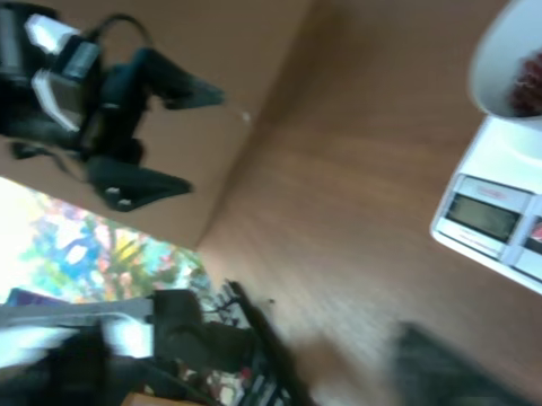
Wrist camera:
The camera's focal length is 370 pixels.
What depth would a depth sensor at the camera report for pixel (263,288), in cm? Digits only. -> 60.2
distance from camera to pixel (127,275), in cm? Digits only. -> 271.6
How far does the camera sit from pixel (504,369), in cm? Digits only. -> 26.0
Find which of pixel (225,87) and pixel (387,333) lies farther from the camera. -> pixel (225,87)
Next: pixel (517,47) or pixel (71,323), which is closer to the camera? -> pixel (517,47)
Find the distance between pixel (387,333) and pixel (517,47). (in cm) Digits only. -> 26.3
